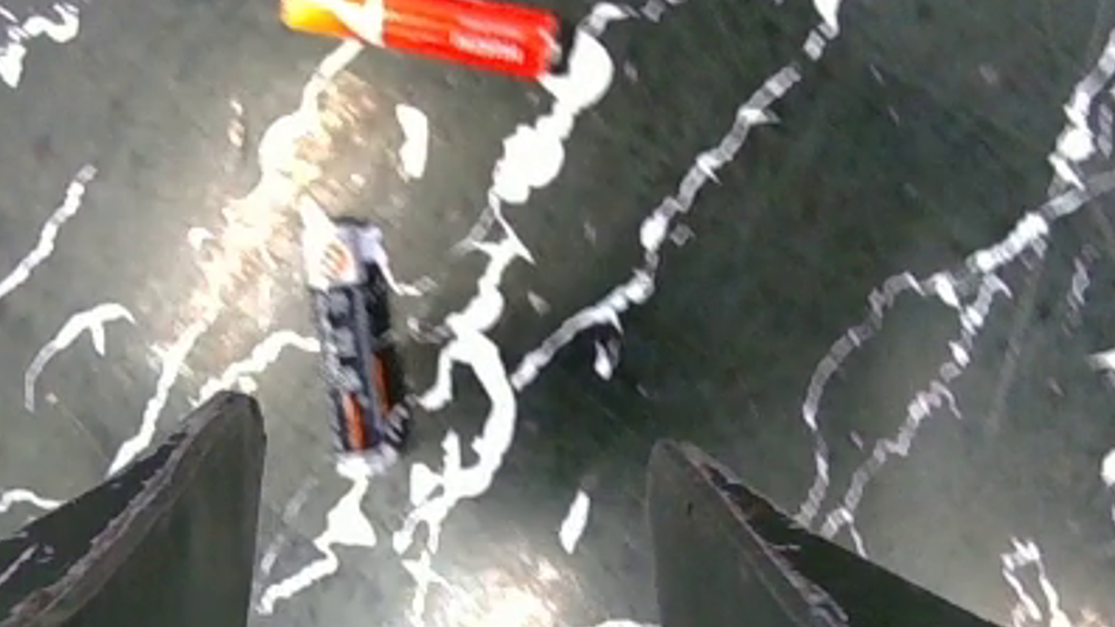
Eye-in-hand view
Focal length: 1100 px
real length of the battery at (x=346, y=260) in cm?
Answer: roughly 4.1 cm
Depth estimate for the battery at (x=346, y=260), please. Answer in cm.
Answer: roughly 18.0 cm
